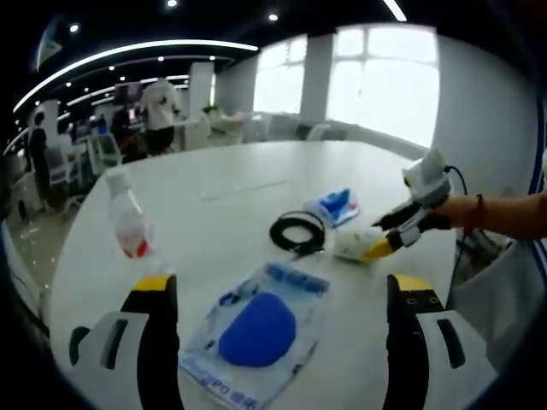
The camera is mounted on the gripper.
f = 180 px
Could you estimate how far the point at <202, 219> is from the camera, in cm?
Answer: approximately 37.2 centimetres
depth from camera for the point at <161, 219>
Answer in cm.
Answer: approximately 35.2 centimetres
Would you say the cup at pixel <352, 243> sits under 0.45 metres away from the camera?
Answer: yes
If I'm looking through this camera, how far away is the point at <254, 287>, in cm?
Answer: approximately 22.9 centimetres
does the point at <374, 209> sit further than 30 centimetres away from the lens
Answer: yes
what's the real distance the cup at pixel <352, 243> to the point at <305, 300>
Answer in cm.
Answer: approximately 12.5 centimetres
